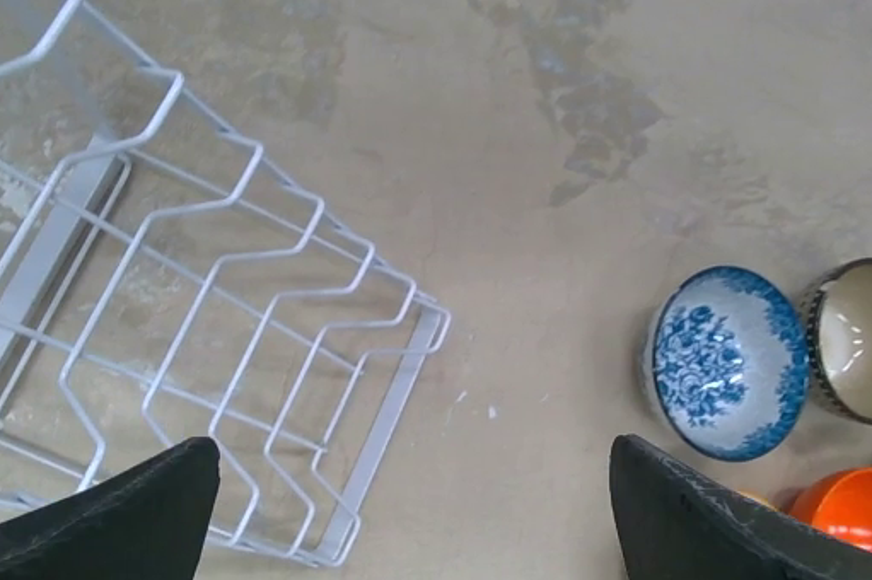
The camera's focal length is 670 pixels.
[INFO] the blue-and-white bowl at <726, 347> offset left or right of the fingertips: right: 19.8 cm
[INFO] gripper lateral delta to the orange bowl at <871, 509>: right: 30.3 cm
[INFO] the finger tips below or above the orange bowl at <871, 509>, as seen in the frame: above
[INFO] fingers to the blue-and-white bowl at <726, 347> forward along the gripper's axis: 21.7 cm
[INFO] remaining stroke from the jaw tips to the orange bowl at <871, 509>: 13.8 cm
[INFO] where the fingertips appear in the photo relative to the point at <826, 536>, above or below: above
